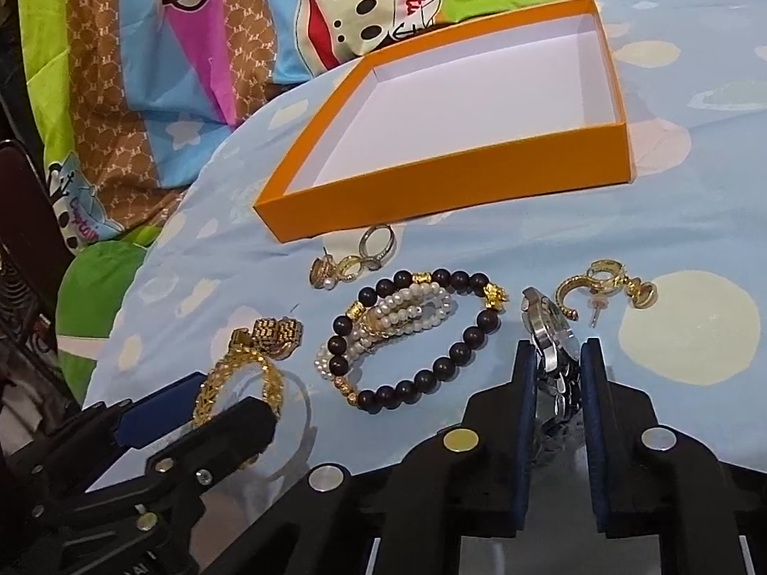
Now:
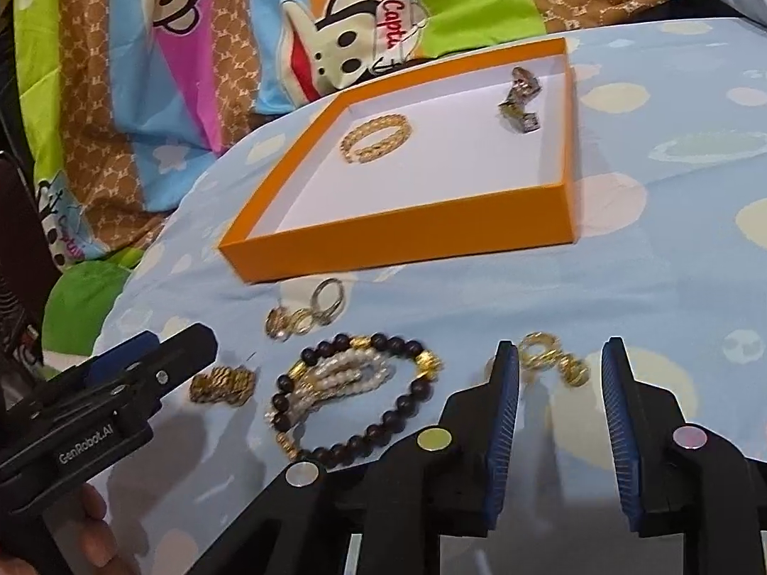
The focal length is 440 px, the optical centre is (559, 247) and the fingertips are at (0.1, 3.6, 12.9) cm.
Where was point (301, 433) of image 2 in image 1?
[357, 376]
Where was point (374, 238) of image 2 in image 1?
[420, 185]
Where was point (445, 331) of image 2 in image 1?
[512, 262]
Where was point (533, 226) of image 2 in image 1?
[587, 166]
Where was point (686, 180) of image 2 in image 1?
[726, 126]
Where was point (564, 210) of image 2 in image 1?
[623, 147]
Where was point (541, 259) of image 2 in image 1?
[597, 196]
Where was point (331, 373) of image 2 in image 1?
[392, 310]
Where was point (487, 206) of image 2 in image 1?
[539, 147]
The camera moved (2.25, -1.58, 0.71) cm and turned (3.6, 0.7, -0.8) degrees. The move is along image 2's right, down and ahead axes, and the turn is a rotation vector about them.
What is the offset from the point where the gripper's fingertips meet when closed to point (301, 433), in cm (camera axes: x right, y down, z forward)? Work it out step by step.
Match in image 1: (357, 376)
Lens distortion: too large to triangulate
Estimated depth ≈ 14.5 cm
Right of the camera ≈ -10.5 cm
Down from the camera ≈ 7.6 cm
Offset = (right, down, depth) − fingertips = (-10.5, 7.6, 14.5) − (0.1, 3.6, 12.9) = (-10.6, 4.0, 1.6) cm
Would closing now pinch that exact spot? no
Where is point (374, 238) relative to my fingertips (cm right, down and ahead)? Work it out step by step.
Match in image 1: (420, 185)
Lens distortion: too large to triangulate
Estimated depth ≈ 19.2 cm
Right of the camera ≈ -8.6 cm
Down from the camera ≈ -0.5 cm
Offset = (right, down, depth) − fingertips = (-8.6, -0.5, 19.2) − (0.1, 3.6, 12.9) = (-8.7, -4.1, 6.3) cm
Would closing now pinch that exact spot? no
